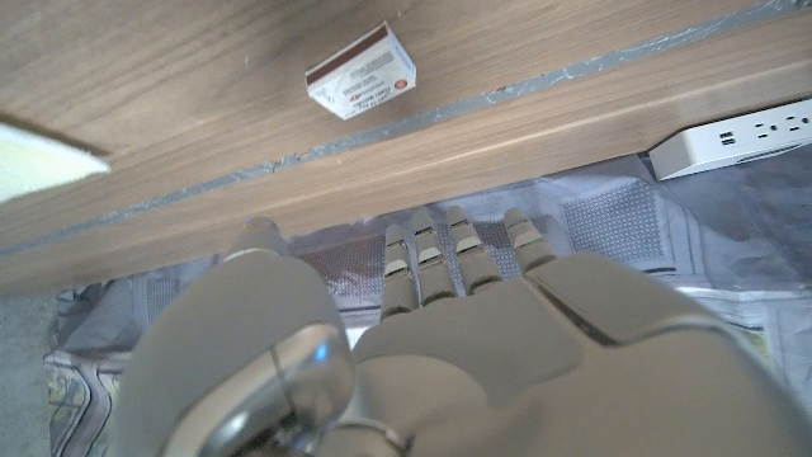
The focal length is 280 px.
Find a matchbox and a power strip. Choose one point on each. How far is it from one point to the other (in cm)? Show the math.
Matchbox: pixel (362, 72), depth ≈ 15.4 cm
Power strip: pixel (735, 127), depth ≈ 34.4 cm
Offset in the image plane ≈ 43.1 cm
Depth offset = 34.4 − 15.4 = 19.0 cm
Distance = √(offset in the image plane² + depth offset²) = √(43.1² + 19.0²) = 47.1 cm
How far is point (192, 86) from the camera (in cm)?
15.8
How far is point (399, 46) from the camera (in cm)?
15.0
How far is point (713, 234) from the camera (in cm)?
36.8
